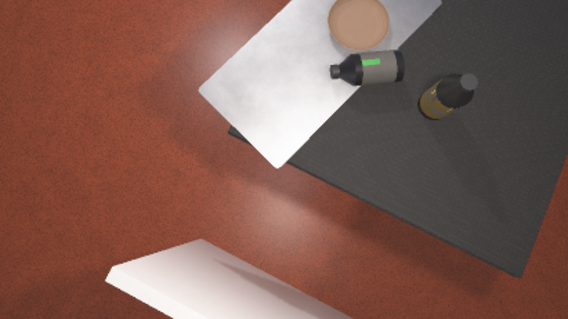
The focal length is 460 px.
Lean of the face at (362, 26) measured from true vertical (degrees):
90
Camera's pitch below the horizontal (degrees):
82
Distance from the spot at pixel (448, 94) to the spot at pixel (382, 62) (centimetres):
14.1
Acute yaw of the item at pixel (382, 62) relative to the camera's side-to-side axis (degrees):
7
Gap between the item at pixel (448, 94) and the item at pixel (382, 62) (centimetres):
5.3
